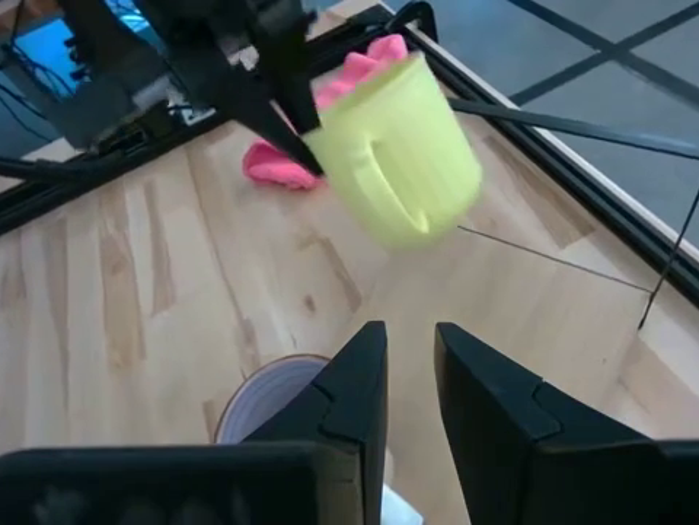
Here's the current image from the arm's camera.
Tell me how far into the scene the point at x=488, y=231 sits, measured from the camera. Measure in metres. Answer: It's about 0.462 metres away.
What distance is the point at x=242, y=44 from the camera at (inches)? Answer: About 9.2 inches from the camera.
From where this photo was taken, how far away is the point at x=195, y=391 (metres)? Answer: The camera is 0.450 metres from the point at x=195, y=391.
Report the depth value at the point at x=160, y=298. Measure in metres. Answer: The depth is 0.536 metres.
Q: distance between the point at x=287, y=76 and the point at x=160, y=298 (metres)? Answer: I'd say 0.368 metres.
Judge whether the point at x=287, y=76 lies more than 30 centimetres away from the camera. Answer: no
